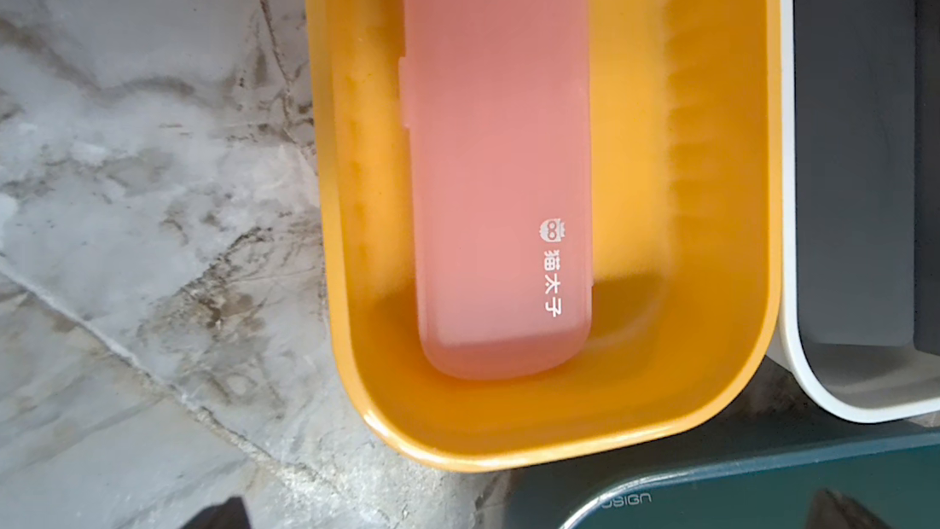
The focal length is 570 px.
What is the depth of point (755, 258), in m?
0.225
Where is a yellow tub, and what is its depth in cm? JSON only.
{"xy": [322, 26], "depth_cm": 16.8}
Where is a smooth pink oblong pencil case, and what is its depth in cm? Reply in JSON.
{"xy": [490, 88], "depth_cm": 22.4}
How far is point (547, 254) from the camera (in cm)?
23.4
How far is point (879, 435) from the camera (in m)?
0.242
